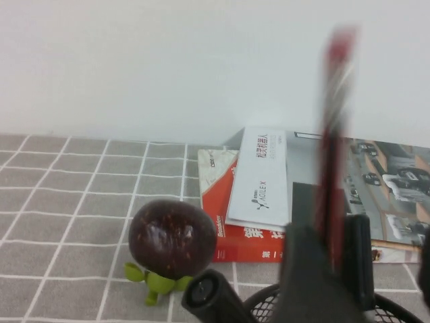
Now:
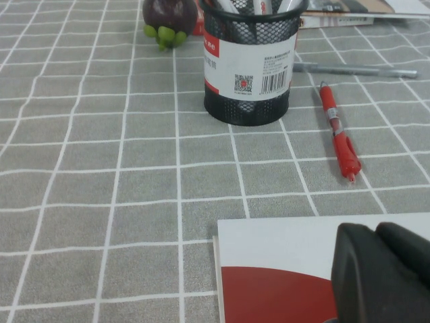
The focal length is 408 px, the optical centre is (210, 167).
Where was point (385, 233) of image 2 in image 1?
on the gripper
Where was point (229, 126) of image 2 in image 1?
out of view
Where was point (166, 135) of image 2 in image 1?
out of view
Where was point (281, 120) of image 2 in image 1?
out of view
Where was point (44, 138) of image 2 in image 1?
out of view
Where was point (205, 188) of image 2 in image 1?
out of view
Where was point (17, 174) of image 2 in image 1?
out of view
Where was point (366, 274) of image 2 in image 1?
on the gripper
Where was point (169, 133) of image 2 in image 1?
out of view
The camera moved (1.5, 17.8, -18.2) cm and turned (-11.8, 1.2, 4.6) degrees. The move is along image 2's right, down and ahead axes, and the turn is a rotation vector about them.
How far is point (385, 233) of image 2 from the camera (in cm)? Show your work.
In image 1: it moves with the camera, so can't triangulate
Depth ≈ 10.5 cm
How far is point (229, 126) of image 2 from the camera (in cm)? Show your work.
In image 1: out of view, so can't triangulate
Depth ≈ 37.6 cm
